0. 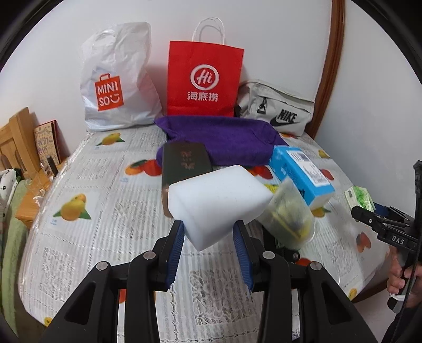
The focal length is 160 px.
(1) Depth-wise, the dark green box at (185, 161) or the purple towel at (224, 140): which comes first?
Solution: dark green box
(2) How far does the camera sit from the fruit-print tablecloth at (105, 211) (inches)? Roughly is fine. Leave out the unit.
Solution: 9
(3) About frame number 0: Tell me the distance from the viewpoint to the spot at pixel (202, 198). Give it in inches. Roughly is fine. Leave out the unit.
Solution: 5
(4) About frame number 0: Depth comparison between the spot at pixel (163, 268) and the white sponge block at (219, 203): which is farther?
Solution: white sponge block at (219, 203)
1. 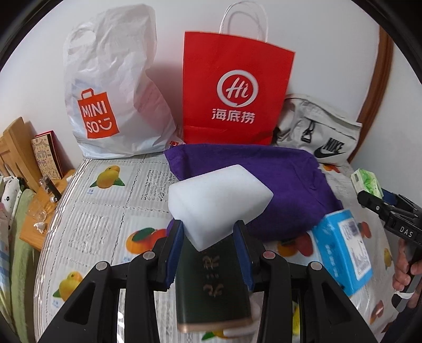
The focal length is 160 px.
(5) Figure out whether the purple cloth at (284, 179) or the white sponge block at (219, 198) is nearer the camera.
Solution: white sponge block
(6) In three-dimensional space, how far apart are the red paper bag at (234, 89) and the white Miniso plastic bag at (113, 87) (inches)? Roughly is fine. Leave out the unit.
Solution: 9
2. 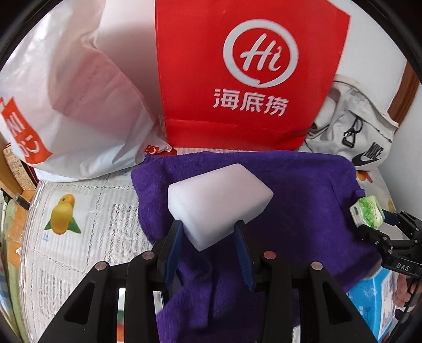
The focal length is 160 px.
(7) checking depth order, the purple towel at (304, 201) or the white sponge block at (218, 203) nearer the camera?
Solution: white sponge block
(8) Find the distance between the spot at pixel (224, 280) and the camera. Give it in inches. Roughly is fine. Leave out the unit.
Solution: 6
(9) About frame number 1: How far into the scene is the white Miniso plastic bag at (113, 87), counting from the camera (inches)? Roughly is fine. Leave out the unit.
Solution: 8
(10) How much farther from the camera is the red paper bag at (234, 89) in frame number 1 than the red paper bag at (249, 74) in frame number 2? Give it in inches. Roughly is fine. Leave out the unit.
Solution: 6
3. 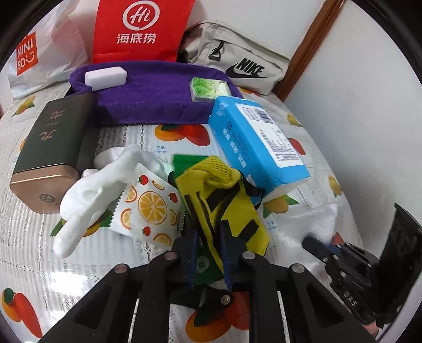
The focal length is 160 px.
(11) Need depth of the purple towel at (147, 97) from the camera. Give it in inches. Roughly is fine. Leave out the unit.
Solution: 10
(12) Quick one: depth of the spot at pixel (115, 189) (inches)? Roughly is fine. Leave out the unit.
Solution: 4
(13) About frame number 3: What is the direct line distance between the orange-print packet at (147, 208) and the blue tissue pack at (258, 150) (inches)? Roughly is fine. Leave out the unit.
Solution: 5
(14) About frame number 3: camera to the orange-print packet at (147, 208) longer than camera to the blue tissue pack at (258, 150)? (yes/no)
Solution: No.
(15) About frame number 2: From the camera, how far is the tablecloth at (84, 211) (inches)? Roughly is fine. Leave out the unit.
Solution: 7
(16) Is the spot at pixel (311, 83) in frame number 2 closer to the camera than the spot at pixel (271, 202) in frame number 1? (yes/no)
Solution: Yes.
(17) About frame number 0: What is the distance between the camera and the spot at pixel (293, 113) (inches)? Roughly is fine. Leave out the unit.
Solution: 20
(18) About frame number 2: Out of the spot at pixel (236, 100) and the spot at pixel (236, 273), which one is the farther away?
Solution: spot at pixel (236, 100)
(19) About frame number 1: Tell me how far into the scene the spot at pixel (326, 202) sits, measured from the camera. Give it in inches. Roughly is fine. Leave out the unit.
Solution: 12
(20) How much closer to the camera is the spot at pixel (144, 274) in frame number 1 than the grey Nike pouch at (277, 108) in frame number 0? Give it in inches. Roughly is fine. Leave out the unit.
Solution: 17
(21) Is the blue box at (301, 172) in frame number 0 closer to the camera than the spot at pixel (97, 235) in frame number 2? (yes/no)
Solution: No.
